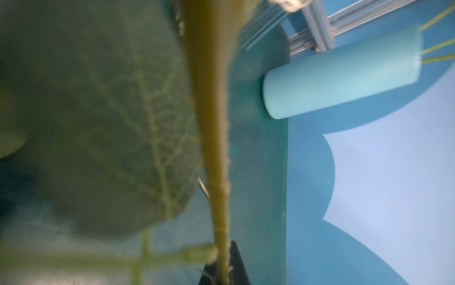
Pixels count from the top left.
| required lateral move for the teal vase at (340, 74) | right |
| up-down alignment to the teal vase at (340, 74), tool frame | up by 3.2 in |
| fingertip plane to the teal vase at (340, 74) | 7.4 in |
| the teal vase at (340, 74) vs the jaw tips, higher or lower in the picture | higher |
